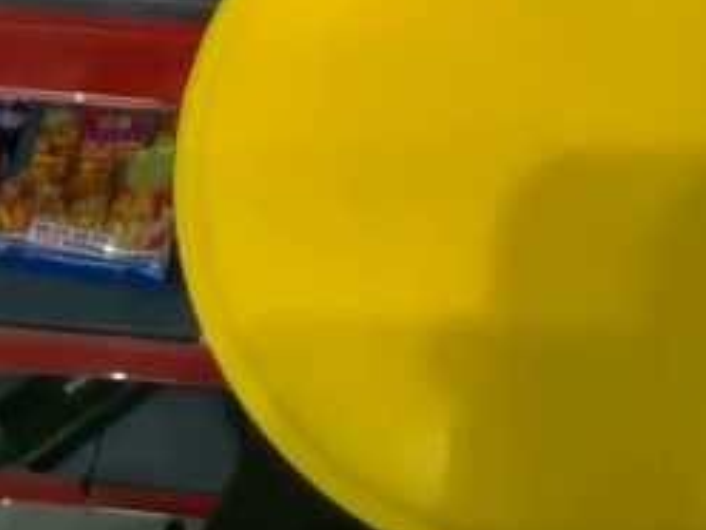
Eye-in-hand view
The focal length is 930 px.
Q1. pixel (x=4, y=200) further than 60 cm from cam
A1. Yes

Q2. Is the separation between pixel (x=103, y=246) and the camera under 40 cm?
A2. No

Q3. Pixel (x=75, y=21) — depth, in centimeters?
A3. 42.2 cm

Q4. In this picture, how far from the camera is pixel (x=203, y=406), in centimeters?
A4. 120.8 cm

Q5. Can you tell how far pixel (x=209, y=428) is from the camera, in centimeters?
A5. 120.0 cm

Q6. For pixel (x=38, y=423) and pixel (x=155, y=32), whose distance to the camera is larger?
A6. Pixel (x=38, y=423)

